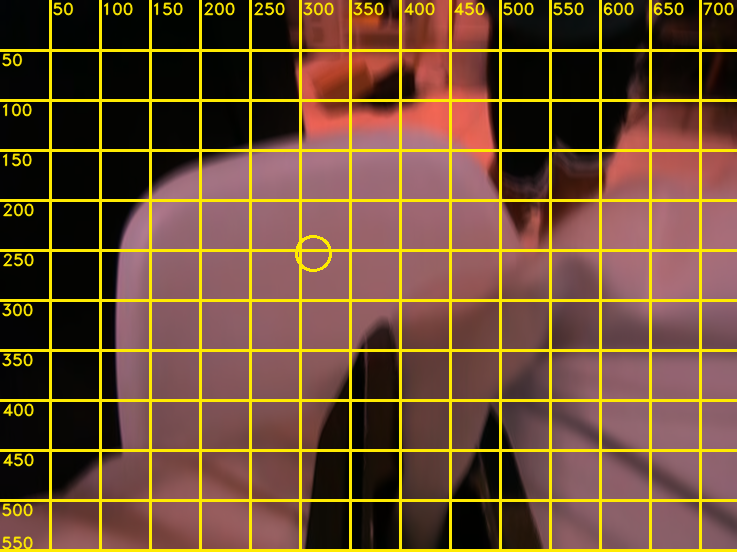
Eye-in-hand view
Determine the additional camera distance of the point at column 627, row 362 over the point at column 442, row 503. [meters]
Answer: around 0.020 meters
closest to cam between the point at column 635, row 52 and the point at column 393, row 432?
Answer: the point at column 393, row 432
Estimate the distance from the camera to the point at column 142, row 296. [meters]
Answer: around 0.348 meters
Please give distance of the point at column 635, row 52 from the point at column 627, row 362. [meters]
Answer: around 0.842 meters
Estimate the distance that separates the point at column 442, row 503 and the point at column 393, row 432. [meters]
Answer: around 0.012 meters
